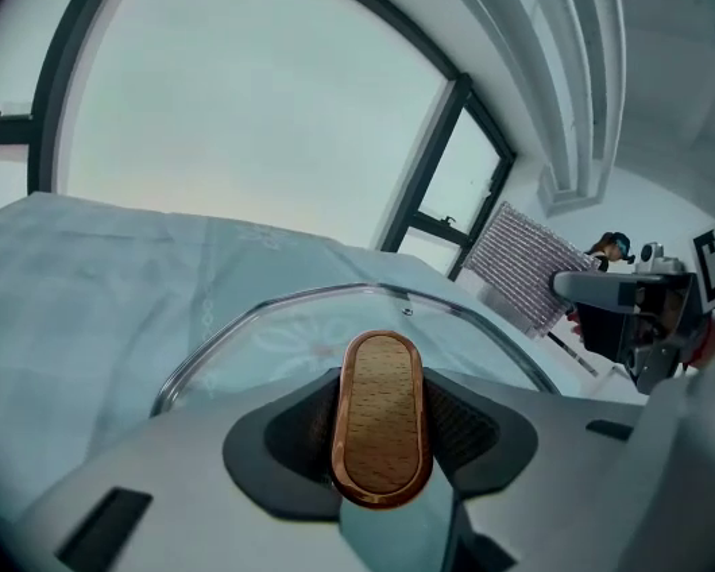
Can you tell how far the point at (451,389) is from the camera, in centimeters? Reply in plain English.
The camera is 7.4 cm from the point at (451,389).
Where along the depth axis is the point at (479,267), counting from the camera, in centimeters? Reply in plain English.
Looks like 19.9 cm.
What's the distance to the point at (297,327) from the camera position, in centimeters? Reply in plain English.
It's roughly 26.1 cm from the lens.
